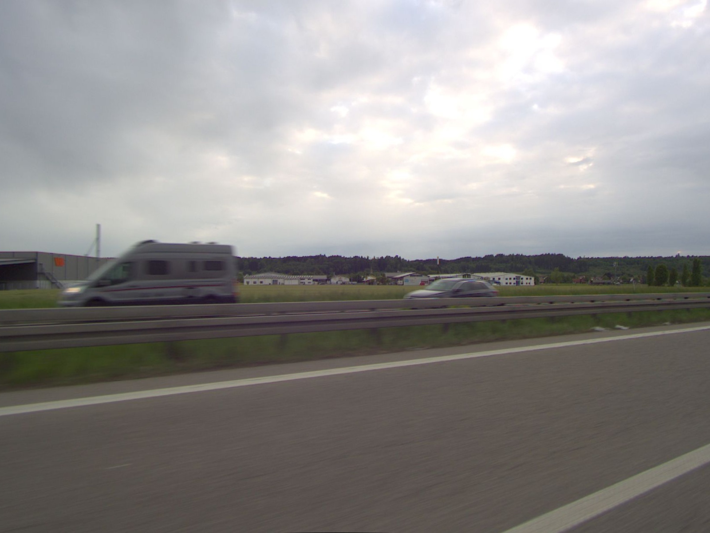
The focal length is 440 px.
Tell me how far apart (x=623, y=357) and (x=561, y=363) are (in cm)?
149

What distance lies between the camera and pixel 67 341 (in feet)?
18.8

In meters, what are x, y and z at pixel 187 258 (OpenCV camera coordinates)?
(-6.26, -0.28, 16.03)

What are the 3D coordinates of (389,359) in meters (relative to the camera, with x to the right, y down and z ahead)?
(0.57, 1.50, 7.33)

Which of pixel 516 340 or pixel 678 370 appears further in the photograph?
pixel 516 340

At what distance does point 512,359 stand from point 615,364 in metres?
1.58

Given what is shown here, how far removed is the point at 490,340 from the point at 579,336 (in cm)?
244

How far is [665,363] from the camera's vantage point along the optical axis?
25.0 feet

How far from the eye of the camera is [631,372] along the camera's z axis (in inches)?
266

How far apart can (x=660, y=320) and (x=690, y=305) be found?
9.74 ft

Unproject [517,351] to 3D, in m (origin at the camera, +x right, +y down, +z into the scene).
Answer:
(3.05, 1.54, 8.33)

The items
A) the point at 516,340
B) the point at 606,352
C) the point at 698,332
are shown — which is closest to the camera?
the point at 606,352

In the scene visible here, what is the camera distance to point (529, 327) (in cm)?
1099

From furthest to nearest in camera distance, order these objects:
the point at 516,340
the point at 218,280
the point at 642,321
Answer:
the point at 218,280 > the point at 642,321 > the point at 516,340

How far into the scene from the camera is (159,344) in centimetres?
696

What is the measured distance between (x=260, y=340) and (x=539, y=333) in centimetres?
670

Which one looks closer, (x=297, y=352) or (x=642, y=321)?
(x=297, y=352)

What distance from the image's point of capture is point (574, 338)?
10.3 metres

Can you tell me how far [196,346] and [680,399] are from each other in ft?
22.7

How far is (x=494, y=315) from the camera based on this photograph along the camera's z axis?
34.1 feet

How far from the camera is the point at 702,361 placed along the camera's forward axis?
779cm

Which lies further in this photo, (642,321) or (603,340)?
(642,321)

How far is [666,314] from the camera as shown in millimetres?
14664
